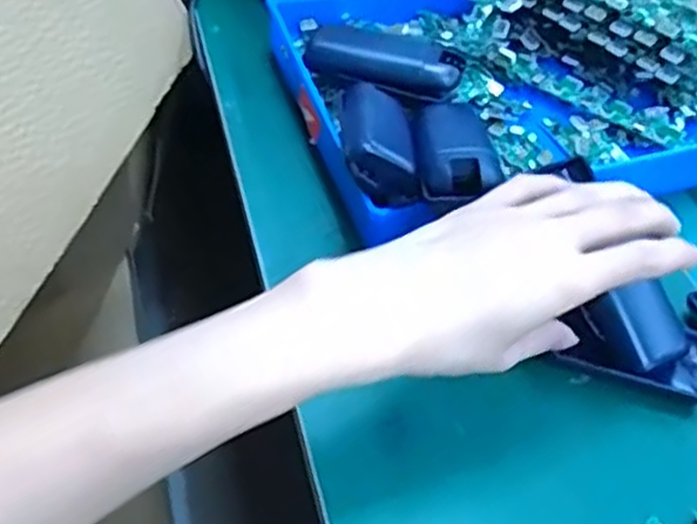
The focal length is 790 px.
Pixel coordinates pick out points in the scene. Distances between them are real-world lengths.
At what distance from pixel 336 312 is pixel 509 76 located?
315 millimetres

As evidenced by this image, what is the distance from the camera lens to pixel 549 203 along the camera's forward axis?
14.09 inches

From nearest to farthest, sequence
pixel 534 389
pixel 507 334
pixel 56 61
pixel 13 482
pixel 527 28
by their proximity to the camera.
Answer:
pixel 13 482, pixel 507 334, pixel 534 389, pixel 56 61, pixel 527 28

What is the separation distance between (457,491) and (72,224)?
29.0 centimetres

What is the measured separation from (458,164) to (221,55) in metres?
0.26

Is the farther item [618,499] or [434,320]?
[618,499]

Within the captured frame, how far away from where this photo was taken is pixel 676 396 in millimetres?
417

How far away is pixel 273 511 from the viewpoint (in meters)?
1.07

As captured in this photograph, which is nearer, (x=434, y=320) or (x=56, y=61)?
(x=434, y=320)

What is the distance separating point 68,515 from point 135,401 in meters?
0.05

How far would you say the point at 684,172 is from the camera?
510 mm

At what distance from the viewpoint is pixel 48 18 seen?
0.51 meters

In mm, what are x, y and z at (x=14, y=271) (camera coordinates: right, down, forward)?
(-194, 5, 458)

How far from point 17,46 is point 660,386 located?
1.391 ft

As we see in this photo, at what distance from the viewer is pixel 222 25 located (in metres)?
0.63

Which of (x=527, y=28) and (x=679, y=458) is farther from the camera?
(x=527, y=28)

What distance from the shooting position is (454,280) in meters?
0.33

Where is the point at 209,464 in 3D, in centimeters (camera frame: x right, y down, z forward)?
(-19.0, 27.8, 108.5)

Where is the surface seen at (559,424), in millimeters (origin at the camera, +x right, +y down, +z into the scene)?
(108, 83, 407)

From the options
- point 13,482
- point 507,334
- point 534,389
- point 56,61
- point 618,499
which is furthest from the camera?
point 56,61

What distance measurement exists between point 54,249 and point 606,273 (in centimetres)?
32.6

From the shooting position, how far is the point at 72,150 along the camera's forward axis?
1.669 feet

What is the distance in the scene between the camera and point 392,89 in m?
0.52
